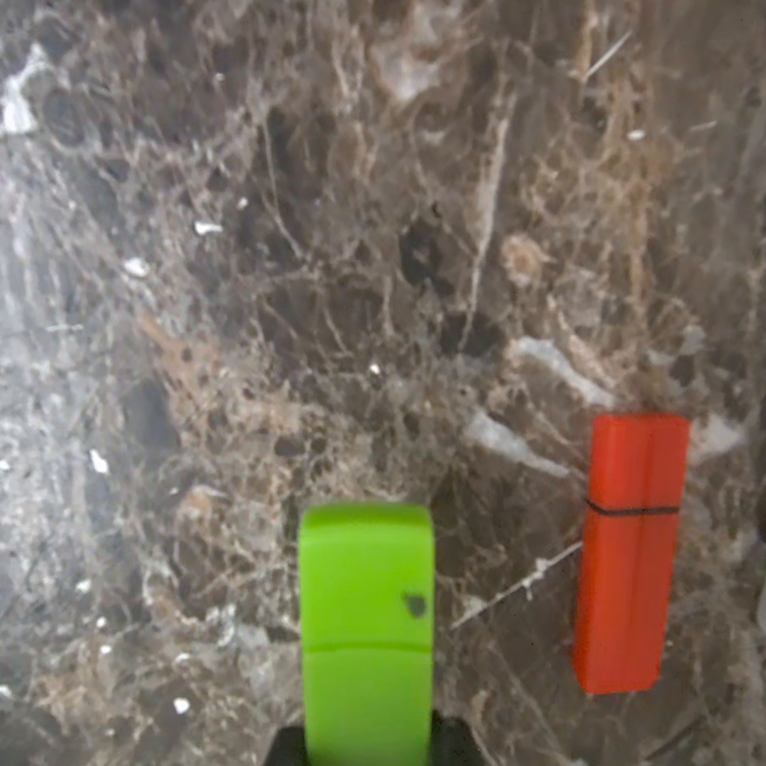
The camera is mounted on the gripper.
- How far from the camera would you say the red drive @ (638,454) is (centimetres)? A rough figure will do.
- about 11 centimetres
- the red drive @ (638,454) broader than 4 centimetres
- nope
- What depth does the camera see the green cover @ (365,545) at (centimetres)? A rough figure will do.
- about 8 centimetres
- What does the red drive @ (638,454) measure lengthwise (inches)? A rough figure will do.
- about 2 inches
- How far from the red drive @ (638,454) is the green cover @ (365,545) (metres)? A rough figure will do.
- about 0.06 metres
